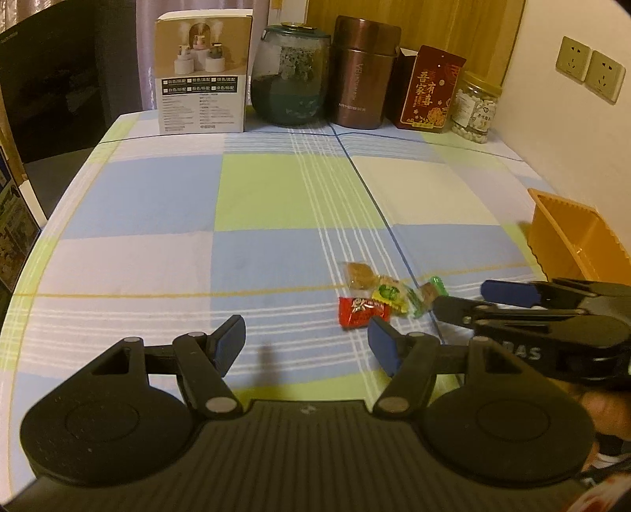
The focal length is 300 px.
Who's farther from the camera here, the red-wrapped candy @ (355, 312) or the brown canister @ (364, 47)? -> It's the brown canister.
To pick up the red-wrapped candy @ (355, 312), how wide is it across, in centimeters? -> Just about 2.0 cm.
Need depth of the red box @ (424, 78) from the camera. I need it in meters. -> Approximately 0.419 m.
